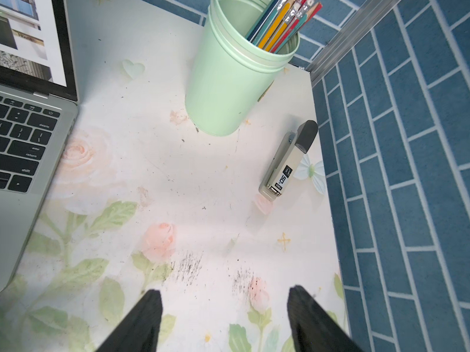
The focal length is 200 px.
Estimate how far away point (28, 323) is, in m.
0.199
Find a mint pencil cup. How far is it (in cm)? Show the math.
Position in the image: (228, 85)
Edge pixels: (196, 54), (276, 77)
Apparent size = sqrt((276 - 196)**2 + (77 - 54)**2) = 83 px
Physical size ~ 10.6 cm
Distance = focal length * physical size / apparent size = 200 * 10.6 / 83 = 25.5 cm
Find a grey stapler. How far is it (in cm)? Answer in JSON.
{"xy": [286, 161], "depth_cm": 33.0}
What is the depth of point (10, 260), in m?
0.201
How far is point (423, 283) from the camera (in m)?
0.291
